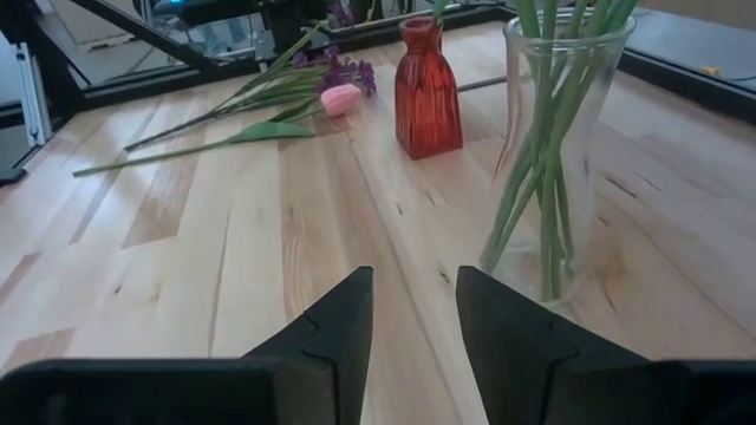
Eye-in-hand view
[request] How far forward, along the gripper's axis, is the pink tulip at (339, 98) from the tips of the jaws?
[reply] 14 in.
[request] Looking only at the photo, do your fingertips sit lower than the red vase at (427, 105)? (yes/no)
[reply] Yes.
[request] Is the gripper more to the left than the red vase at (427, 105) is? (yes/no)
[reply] Yes.
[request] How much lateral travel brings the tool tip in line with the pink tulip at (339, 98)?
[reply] Roughly 2 in to the left.
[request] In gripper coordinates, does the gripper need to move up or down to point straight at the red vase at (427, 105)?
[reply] Shift up.
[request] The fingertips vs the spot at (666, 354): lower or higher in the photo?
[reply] In the photo, the fingertips appear higher than the spot at (666, 354).
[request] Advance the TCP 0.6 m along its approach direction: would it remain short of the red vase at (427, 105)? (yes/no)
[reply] No.
